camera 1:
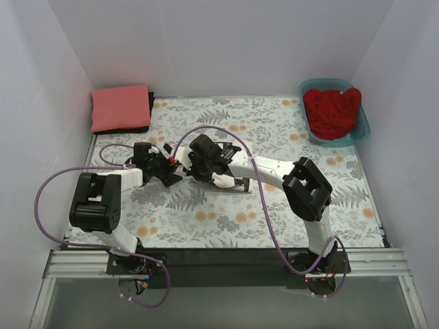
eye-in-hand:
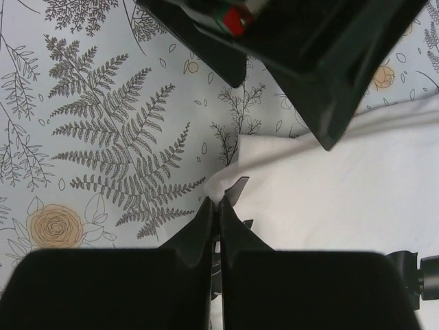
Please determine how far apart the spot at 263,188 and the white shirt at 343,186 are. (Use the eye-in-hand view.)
6.5 centimetres

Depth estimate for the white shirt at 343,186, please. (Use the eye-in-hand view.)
20.8 centimetres

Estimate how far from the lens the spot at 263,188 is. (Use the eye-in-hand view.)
19.6 centimetres

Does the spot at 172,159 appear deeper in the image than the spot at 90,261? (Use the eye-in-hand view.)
yes

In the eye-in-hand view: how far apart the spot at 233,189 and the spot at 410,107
15.5 centimetres

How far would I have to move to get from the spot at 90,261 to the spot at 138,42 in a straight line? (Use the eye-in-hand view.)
18.5 centimetres

